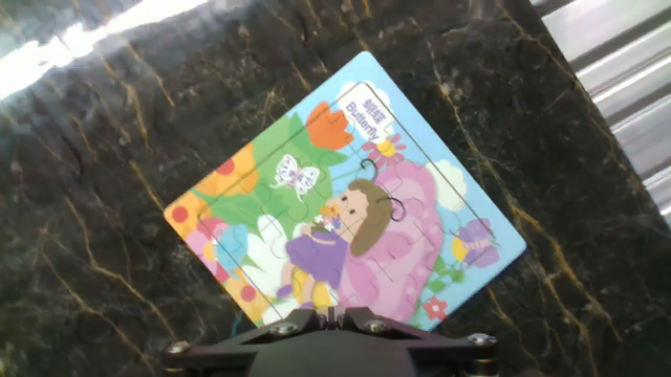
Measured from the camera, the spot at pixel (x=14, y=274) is 26.3cm away.
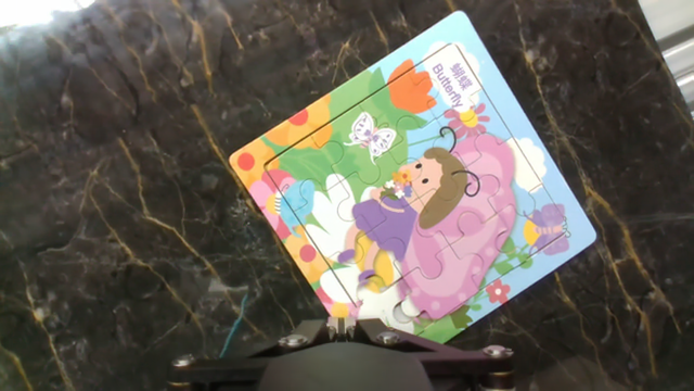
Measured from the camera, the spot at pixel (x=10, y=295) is 25.2cm away.
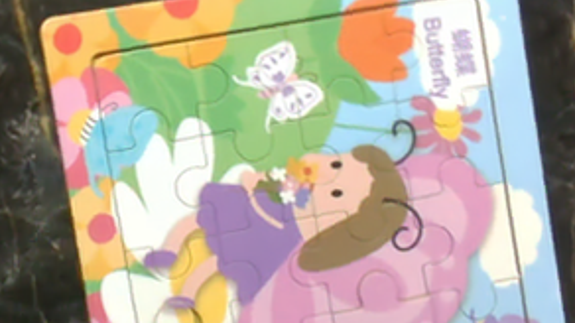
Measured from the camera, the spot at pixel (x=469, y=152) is 29.1cm away.
